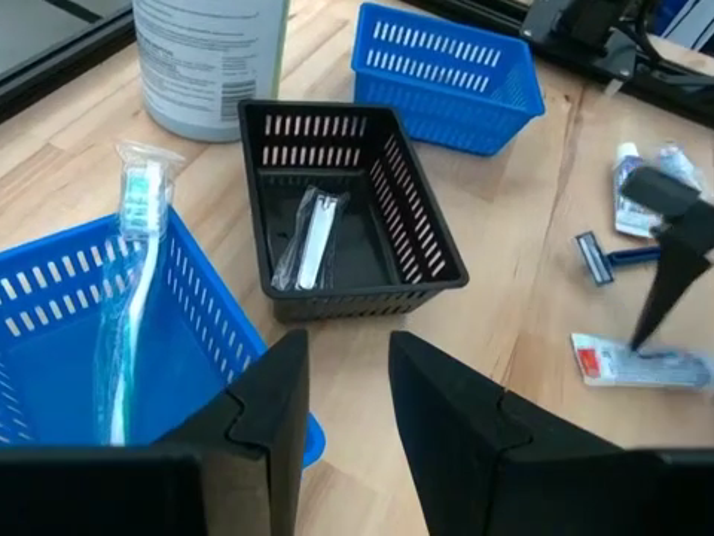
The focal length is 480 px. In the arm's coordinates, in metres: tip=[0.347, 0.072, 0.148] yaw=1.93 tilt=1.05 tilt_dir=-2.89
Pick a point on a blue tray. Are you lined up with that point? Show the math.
Blue tray: at (14, 302)
Going straight down, the gripper lands at: (272, 519)
Gap right in the picture ≈ -0.137 m
Gap up in the picture ≈ 0.085 m
Picture right, in the arm's axes = (cos(yaw), sin(yaw)) = (cos(1.93), sin(1.93)) = (-0.352, 0.936)
Picture up, in the arm's axes = (-sin(yaw), cos(yaw)) = (-0.936, -0.352)
Move = gap right * picture right + gap up * picture up = -0.137 * (-0.352, 0.936) + 0.085 * (-0.936, -0.352) = (-0.031, -0.158) m
New position = tip + move = (0.347, 0.072) + (-0.031, -0.158) = (0.316, -0.086) m
Distance to move = sqrt((-0.031)^2 + (-0.158)^2) = 0.161 m
Lined up (within 0.02 m)? 0.161 >= 0.02, so no
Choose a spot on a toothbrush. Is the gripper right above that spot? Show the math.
Toothbrush: at (143, 207)
Going straight down, the gripper lands at: (272, 519)
Gap right in the picture ≈ -0.077 m
Gap up in the picture ≈ 0.116 m
Picture right, in the arm's axes = (cos(yaw), sin(yaw)) = (cos(1.93), sin(1.93)) = (-0.352, 0.936)
Picture up, in the arm's axes = (-sin(yaw), cos(yaw)) = (-0.936, -0.352)
Move = gap right * picture right + gap up * picture up = -0.077 * (-0.352, 0.936) + 0.116 * (-0.936, -0.352) = (-0.081, -0.113) m
New position = tip + move = (0.347, 0.072) + (-0.081, -0.113) = (0.266, -0.041) m
Distance to move = sqrt((-0.081)^2 + (-0.113)^2) = 0.139 m
Lined up (within 0.02 m)? 0.139 >= 0.02, so no
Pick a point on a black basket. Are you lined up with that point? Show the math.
Black basket: at (327, 146)
Going straight down, the gripper lands at: (272, 519)
Gap right in the picture ≈ 0.025 m
Gap up in the picture ≈ 0.240 m
Picture right, in the arm's axes = (cos(yaw), sin(yaw)) = (cos(1.93), sin(1.93)) = (-0.352, 0.936)
Picture up, in the arm's axes = (-sin(yaw), cos(yaw)) = (-0.936, -0.352)
Move = gap right * picture right + gap up * picture up = 0.025 * (-0.352, 0.936) + 0.240 * (-0.936, -0.352) = (-0.233, -0.061) m
New position = tip + move = (0.347, 0.072) + (-0.233, -0.061) = (0.114, 0.011) m
Distance to move = sqrt((-0.233)^2 + (-0.061)^2) = 0.241 m
Lined up (within 0.02 m)? 0.241 >= 0.02, so no
